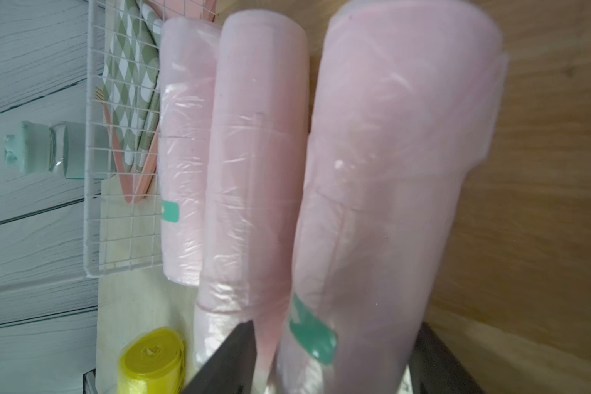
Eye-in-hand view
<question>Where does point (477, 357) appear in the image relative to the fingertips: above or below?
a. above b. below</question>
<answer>b. below</answer>
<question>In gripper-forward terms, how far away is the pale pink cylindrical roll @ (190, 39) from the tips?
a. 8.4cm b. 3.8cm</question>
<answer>a. 8.4cm</answer>
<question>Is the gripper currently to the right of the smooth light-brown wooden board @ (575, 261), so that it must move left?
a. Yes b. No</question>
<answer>b. No</answer>
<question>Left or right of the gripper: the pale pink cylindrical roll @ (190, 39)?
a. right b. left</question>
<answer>b. left</answer>
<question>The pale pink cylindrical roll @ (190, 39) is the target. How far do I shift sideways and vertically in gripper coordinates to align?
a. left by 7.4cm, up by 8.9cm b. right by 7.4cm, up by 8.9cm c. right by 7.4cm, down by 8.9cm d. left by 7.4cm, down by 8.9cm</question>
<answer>a. left by 7.4cm, up by 8.9cm</answer>
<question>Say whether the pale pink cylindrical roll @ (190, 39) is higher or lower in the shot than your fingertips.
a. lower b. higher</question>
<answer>b. higher</answer>
